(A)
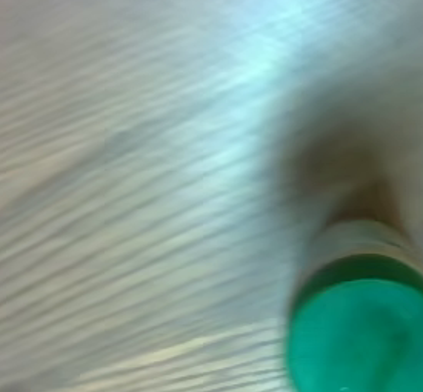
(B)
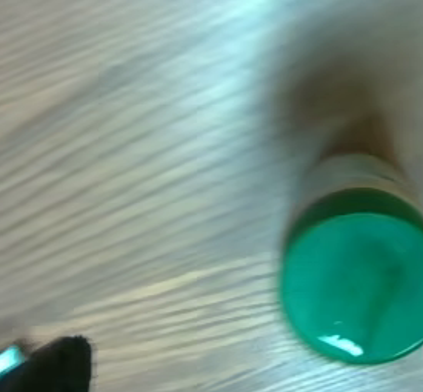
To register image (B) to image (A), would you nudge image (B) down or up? Down
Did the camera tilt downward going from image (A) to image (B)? Yes
